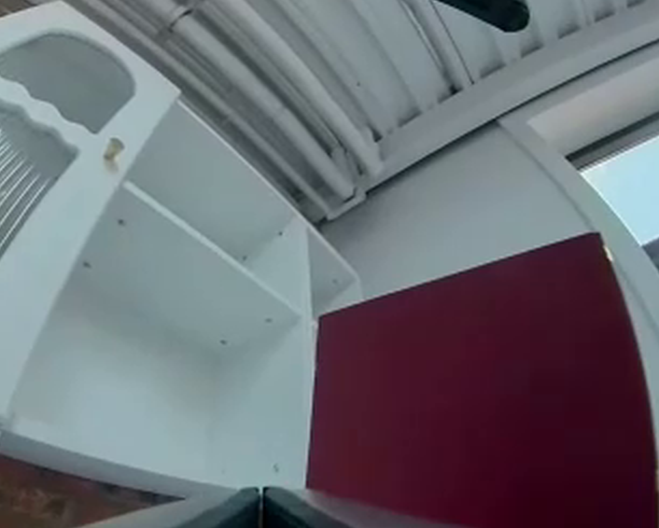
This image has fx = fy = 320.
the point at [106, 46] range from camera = 44.6 centimetres.
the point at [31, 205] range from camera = 23.1 centimetres.
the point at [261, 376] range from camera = 56.3 centimetres.
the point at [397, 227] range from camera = 150.0 centimetres.
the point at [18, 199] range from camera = 22.2 centimetres.
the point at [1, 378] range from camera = 14.5 centimetres.
